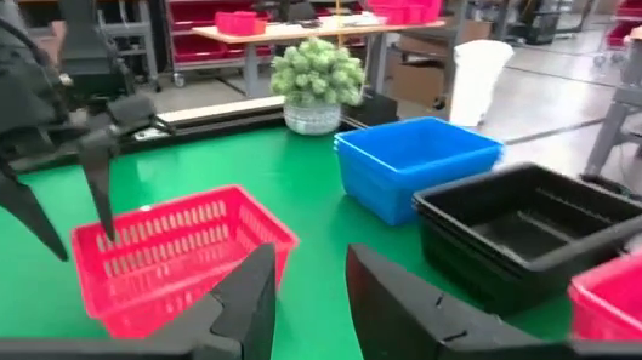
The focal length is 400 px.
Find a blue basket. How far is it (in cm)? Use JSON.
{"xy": [407, 156], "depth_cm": 49.8}
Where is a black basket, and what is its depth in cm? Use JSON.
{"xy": [522, 226], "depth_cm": 38.6}
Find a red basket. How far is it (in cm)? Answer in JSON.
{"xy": [151, 272], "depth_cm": 34.5}
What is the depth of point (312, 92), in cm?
57.7
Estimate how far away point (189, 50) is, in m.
4.131
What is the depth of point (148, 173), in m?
0.532
